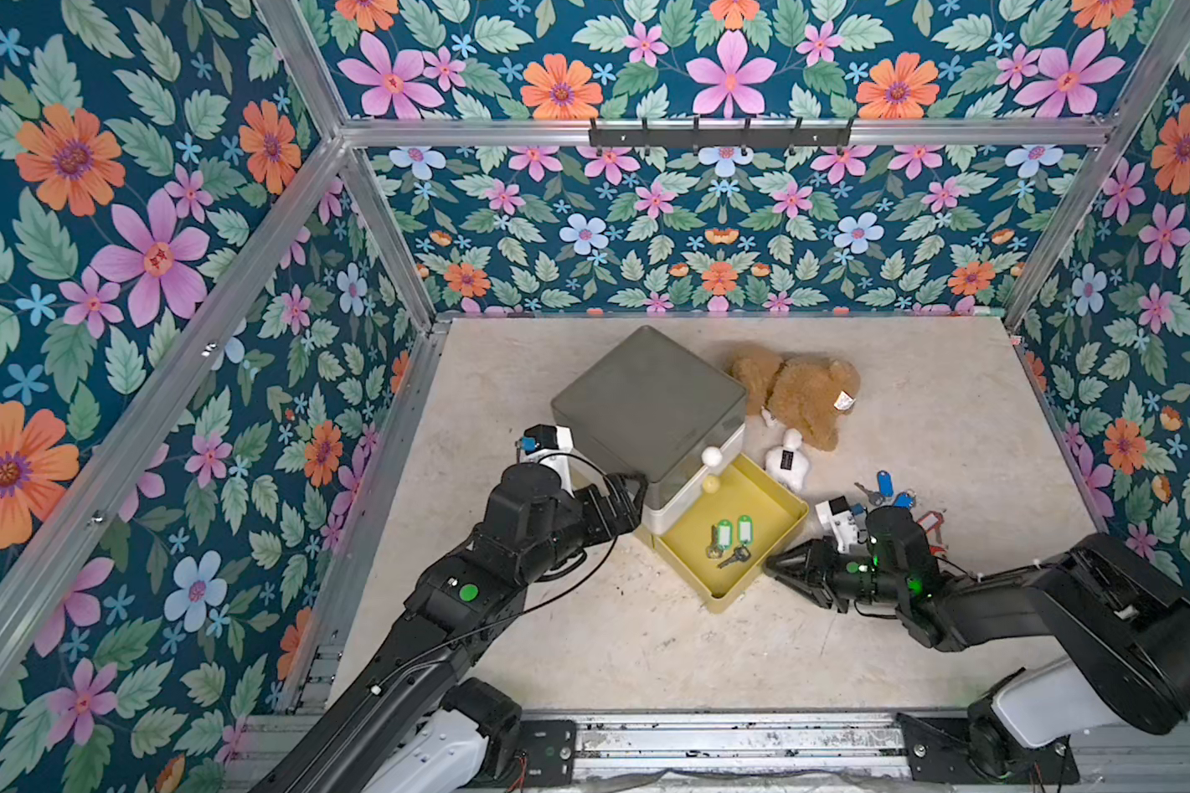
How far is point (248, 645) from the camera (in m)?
0.786
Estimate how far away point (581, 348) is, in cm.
117.2
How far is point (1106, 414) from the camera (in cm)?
101.0
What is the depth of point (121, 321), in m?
0.618
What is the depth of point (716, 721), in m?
0.788
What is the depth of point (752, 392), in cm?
99.3
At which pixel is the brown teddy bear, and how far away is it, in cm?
(805, 394), 97.0 cm
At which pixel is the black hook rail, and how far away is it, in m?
(646, 138), 0.940 m
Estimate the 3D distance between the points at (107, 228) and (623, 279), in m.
0.745
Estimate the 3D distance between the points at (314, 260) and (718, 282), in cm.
68.9
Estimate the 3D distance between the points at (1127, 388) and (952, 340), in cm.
31.1
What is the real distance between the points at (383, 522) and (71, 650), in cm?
40.0
